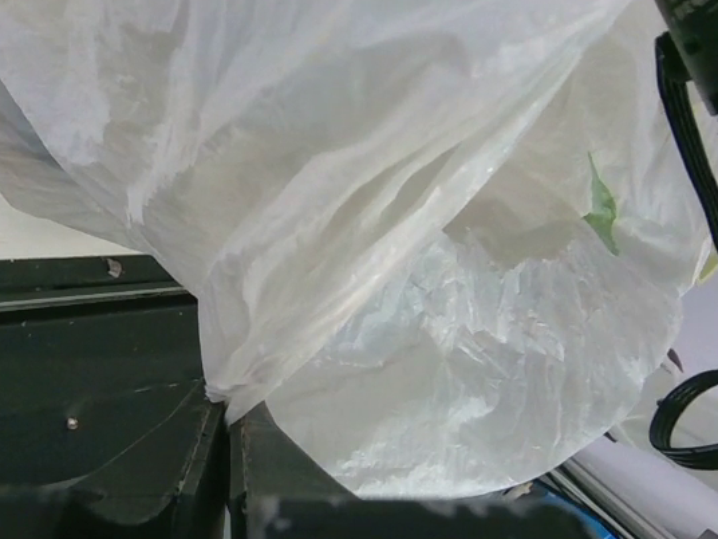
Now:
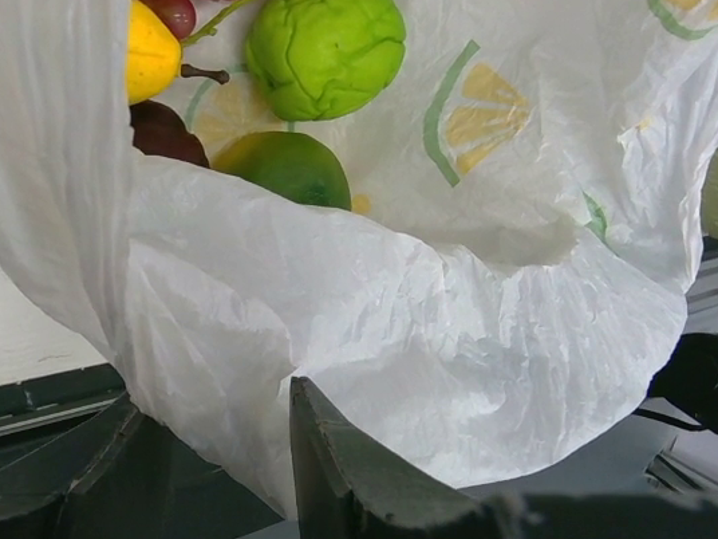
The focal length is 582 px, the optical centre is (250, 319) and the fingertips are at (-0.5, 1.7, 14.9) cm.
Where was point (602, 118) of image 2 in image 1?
[634, 98]
